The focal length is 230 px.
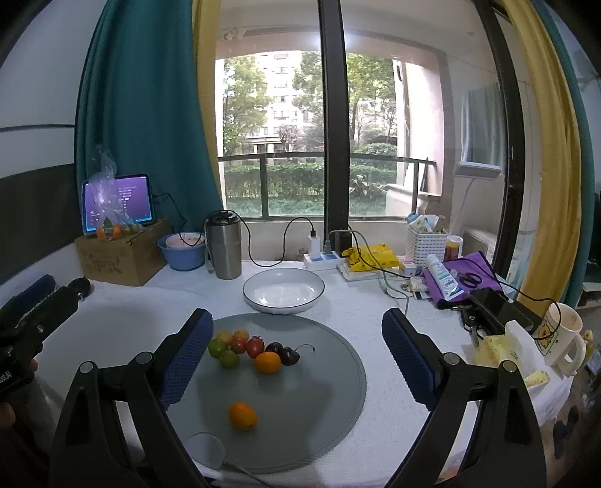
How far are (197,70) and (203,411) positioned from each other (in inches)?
28.05

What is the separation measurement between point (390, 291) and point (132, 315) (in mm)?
584

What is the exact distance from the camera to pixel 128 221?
501 millimetres

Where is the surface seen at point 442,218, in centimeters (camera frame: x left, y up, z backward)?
(-38.4, 7.1, -52.3)

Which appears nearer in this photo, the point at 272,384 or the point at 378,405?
the point at 378,405

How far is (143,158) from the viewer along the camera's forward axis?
1.964 ft

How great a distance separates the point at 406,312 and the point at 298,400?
27.5 centimetres

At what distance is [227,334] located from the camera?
350 mm

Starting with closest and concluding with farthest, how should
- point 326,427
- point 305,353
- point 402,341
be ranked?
point 402,341, point 326,427, point 305,353

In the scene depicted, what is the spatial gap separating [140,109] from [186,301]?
0.61 meters

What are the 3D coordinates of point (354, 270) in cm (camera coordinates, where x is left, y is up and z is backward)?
(-14.3, -6.1, -55.7)

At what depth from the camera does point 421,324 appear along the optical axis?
37.5 centimetres

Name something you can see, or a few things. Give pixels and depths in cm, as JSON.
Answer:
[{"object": "round grey mat", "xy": [319, 393], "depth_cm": 25.9}, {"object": "purple pouch", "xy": [476, 265], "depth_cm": 46.0}, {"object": "blue bowl", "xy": [183, 251], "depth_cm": 56.7}, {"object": "cardboard box", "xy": [121, 255], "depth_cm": 47.1}, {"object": "steel tumbler", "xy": [224, 244], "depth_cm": 54.9}, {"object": "empty white bowl", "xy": [284, 289], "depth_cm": 52.7}]

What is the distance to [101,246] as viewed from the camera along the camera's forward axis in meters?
0.46

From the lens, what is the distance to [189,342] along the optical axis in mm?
83

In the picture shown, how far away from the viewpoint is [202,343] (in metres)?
0.10

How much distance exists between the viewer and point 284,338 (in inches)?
14.74

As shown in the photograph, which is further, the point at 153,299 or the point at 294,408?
the point at 153,299
